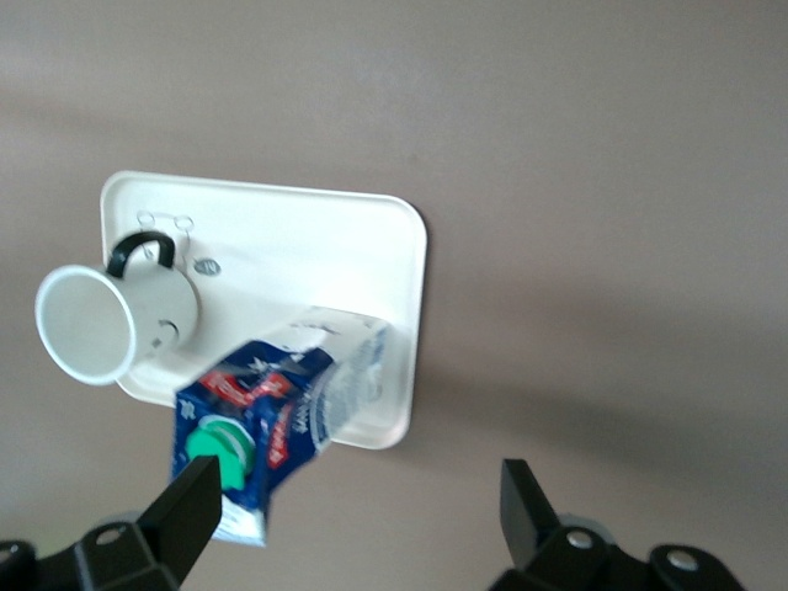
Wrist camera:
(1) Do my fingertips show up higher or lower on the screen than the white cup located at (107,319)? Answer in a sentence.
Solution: The fingertips are lower in the photo.
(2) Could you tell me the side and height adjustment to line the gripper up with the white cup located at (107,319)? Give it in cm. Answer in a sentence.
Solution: Depth aside, aligning with the white cup located at (107,319) needs a move of 24.9 centimetres left and 0.9 centimetres up.
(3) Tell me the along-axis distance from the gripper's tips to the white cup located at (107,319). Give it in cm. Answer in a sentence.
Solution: Along the tool axis, the white cup located at (107,319) sits beyond the tool tip by 26.9 centimetres.
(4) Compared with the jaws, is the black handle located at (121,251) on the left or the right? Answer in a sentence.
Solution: To bring the tool in line with the black handle located at (121,251), nudge it left.
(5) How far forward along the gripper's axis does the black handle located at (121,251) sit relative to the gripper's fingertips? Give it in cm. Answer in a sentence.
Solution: The approach-axis offset between the TCP and the black handle located at (121,251) is 21.8 centimetres.
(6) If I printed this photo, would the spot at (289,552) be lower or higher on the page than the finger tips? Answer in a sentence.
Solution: In the photo, the spot at (289,552) appears lower than the finger tips.
